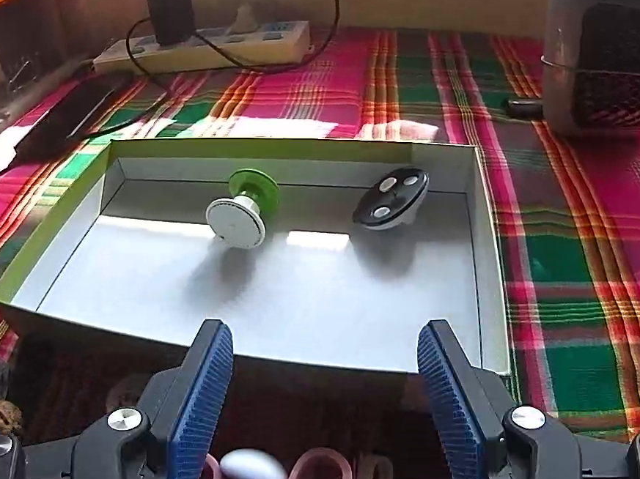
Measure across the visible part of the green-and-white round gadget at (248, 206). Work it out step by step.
Real size: about 4.2 cm
Edges: (222, 240), (270, 178)
Apparent size = sqrt((270 - 222)^2 + (240 - 178)^2) = 78 px
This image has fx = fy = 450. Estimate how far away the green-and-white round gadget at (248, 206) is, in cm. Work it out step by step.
Depth = focal length * real size / apparent size = 450 * 4.2 / 78 = 24.2 cm
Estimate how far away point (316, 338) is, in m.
0.20
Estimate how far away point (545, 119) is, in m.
0.33
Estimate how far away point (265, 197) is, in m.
0.24
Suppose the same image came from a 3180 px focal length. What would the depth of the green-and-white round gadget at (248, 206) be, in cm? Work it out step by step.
Depth = focal length * real size / apparent size = 3180 * 4.2 / 78 = 171.2 cm
